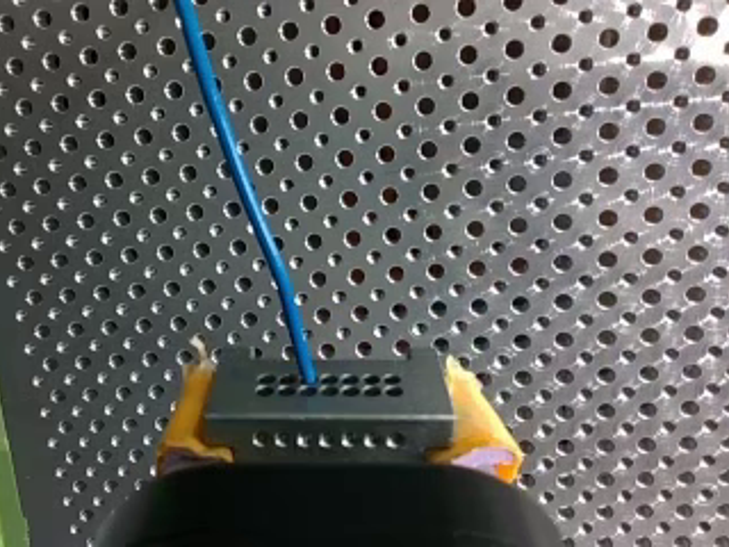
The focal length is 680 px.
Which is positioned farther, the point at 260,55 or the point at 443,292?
the point at 443,292

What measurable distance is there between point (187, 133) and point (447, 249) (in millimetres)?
143

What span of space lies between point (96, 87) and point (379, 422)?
28.9 cm

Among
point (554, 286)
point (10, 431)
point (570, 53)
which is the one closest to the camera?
point (570, 53)

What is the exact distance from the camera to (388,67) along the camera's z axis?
1.056 ft

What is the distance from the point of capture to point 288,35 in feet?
1.06

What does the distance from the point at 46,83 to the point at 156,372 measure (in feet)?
0.53

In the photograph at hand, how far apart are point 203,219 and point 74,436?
15.8cm

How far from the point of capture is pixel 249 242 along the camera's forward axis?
1.148 feet

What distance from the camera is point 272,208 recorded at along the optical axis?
350 mm

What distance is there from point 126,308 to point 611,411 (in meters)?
0.26

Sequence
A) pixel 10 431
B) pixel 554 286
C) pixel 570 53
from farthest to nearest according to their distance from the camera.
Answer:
pixel 10 431 → pixel 554 286 → pixel 570 53

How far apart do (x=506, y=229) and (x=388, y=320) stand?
75mm

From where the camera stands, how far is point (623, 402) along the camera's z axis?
35.8 centimetres

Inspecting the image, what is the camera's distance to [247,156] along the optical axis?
0.34 m

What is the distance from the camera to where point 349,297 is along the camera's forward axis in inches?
13.94

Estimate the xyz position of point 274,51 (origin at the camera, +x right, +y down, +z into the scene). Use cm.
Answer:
(-4.3, -10.5, 32.4)

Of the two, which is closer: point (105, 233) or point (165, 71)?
point (165, 71)

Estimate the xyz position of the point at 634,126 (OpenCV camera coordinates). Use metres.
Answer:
(0.121, -0.066, 0.320)

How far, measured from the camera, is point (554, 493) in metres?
0.38

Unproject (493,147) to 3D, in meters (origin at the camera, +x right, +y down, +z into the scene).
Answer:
(0.060, -0.059, 0.328)

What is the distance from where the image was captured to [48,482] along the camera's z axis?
40.4 centimetres
